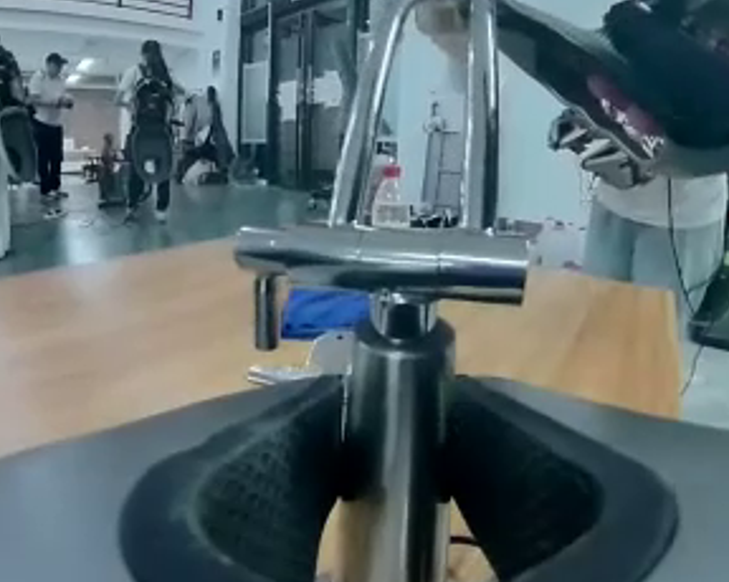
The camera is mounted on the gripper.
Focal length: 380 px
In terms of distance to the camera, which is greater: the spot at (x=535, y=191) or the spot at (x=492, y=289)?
The spot at (x=535, y=191).
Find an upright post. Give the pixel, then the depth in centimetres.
(x=393, y=514), 10.2 centimetres
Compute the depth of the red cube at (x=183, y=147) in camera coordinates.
I can't tell, because I don't see any red cube.
